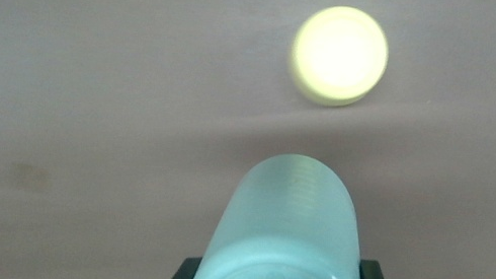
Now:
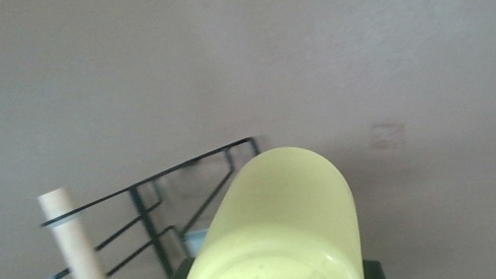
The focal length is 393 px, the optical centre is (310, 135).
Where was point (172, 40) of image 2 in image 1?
out of view
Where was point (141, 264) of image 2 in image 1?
out of view
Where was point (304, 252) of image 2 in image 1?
moved
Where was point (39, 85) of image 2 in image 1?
out of view
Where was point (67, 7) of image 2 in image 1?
out of view
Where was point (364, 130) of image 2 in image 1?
out of view
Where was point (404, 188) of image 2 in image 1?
[34, 235]
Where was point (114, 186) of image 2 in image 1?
out of view
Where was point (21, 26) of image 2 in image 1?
out of view
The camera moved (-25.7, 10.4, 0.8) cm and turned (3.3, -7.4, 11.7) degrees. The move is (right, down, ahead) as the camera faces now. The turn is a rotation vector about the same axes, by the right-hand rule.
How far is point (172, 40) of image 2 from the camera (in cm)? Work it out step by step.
Same point in image 1: out of view, so can't triangulate
Estimated depth ≈ 36.3 cm
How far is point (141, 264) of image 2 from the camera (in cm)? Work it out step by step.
Same point in image 1: out of view, so can't triangulate
Estimated depth ≈ 39.2 cm
